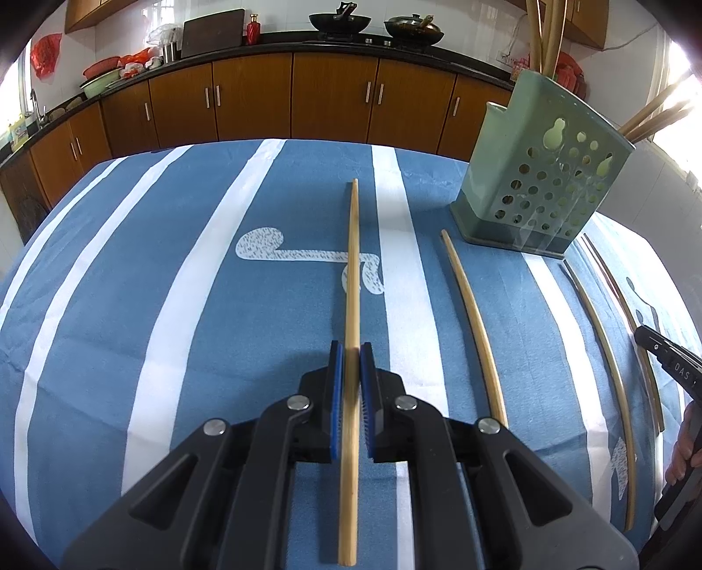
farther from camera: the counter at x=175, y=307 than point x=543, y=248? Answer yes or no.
No
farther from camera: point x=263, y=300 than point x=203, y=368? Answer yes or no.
Yes
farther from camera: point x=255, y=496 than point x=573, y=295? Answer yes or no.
No
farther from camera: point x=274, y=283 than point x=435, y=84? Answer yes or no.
No
